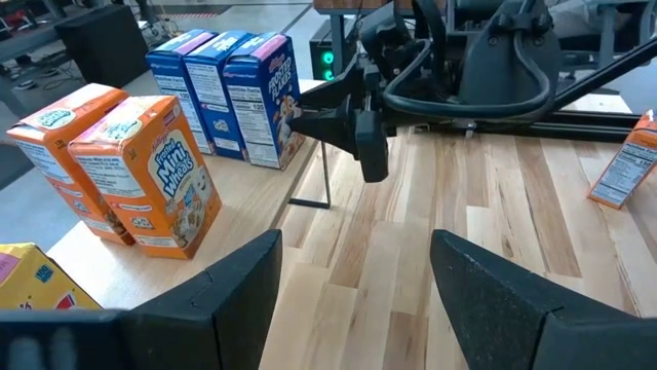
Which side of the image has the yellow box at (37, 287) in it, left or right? Left.
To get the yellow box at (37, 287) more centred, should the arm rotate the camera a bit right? No.
